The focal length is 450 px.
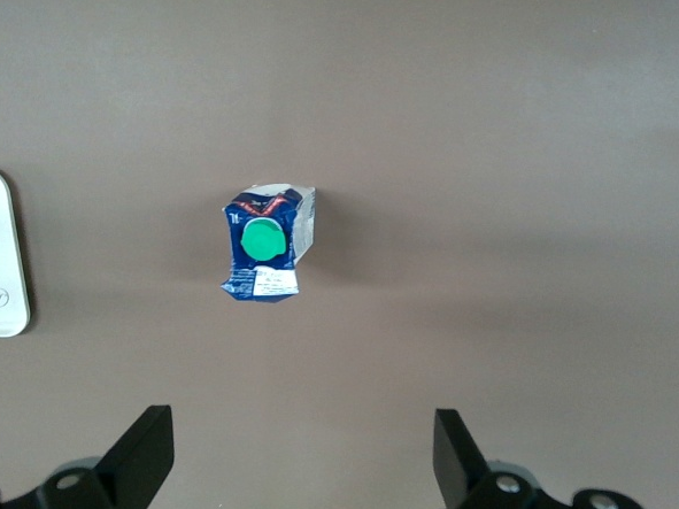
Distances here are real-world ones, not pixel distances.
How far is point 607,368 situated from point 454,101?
40.1 centimetres

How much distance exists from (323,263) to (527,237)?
0.252 m

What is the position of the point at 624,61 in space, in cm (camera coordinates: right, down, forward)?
(31.5, -21.4, 49.0)

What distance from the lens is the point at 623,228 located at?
21.11 inches

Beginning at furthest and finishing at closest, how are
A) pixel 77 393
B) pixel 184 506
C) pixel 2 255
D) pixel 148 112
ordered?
pixel 184 506
pixel 77 393
pixel 2 255
pixel 148 112

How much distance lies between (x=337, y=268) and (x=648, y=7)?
444 mm

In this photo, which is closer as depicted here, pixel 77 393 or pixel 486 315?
pixel 486 315

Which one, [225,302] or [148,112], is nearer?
[148,112]

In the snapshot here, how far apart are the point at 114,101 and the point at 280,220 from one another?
30.2 cm

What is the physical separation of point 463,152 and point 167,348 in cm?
45.0

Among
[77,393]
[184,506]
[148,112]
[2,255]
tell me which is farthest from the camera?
[184,506]

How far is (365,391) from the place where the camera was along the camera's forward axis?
0.596m

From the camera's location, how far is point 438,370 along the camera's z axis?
58.7cm

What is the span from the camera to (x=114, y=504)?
0.369 feet

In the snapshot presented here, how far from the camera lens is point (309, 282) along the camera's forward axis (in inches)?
22.02

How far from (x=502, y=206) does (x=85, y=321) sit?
55.0 centimetres

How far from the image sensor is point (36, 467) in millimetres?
636

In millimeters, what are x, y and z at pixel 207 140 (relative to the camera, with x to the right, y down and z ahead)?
(-154, -133, 518)

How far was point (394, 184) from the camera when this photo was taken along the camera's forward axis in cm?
52.7

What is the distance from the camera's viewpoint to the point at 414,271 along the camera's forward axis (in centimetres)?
55.4

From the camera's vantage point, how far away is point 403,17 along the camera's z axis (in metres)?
0.483

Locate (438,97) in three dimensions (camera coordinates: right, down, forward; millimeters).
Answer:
(111, -178, 502)
